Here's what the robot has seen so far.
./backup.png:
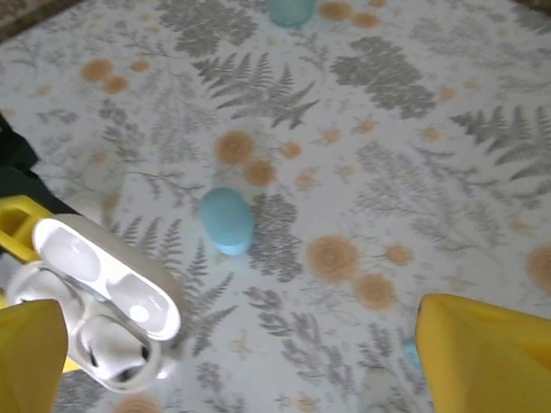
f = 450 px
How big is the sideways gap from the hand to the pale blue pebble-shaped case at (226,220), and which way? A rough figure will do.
left by 7 millimetres
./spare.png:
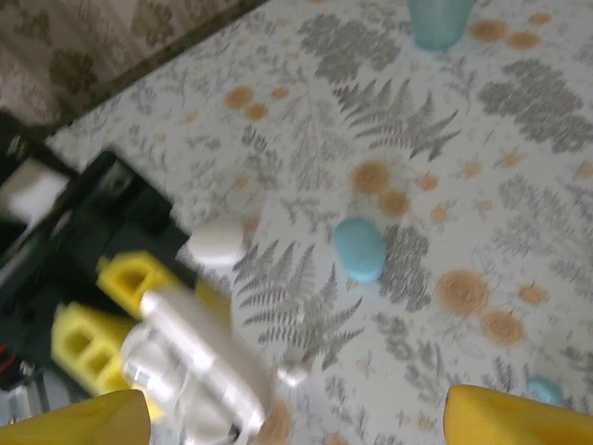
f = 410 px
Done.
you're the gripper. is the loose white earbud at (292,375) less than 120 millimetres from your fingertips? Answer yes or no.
no
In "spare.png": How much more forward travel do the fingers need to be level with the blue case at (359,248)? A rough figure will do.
254 millimetres
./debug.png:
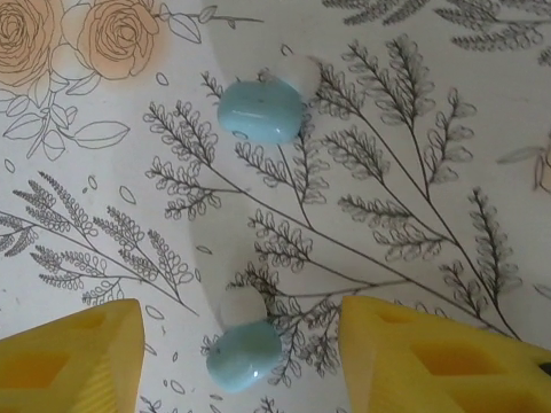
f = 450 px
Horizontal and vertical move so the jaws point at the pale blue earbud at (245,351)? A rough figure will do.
right by 1 millimetre, then down by 23 millimetres
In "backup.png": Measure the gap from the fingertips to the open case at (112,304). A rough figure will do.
73 millimetres
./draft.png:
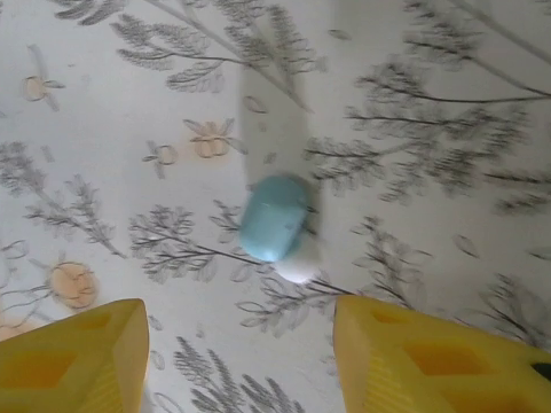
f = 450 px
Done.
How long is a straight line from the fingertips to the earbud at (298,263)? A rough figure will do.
27 millimetres
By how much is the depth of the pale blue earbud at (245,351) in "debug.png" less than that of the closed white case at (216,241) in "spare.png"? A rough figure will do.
284 millimetres
